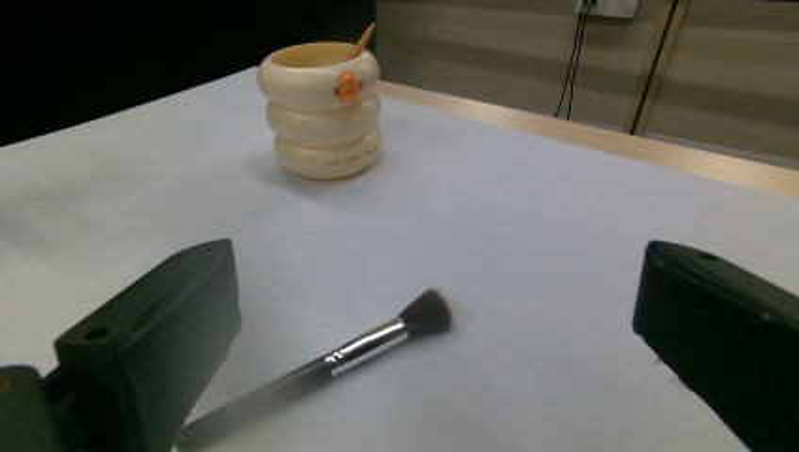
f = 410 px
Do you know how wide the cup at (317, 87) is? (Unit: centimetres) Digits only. 9.6
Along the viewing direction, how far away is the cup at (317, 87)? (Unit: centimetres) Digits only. 31.2
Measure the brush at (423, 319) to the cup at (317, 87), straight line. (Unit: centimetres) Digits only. 19.4
